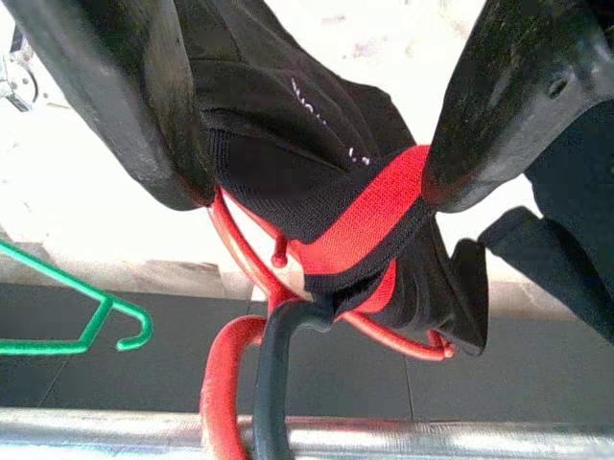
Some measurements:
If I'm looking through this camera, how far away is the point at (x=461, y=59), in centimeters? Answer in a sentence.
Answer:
The point at (x=461, y=59) sits about 7.8 cm away.
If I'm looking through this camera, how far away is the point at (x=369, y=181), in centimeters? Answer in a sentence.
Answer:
The point at (x=369, y=181) sits about 10.9 cm away.
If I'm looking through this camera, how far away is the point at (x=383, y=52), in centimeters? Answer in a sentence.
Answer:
The point at (x=383, y=52) sits about 77.5 cm away.
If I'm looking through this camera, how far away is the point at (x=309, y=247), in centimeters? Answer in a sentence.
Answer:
The point at (x=309, y=247) sits about 12.1 cm away.
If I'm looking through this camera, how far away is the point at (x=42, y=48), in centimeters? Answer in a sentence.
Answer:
The point at (x=42, y=48) sits about 5.7 cm away.
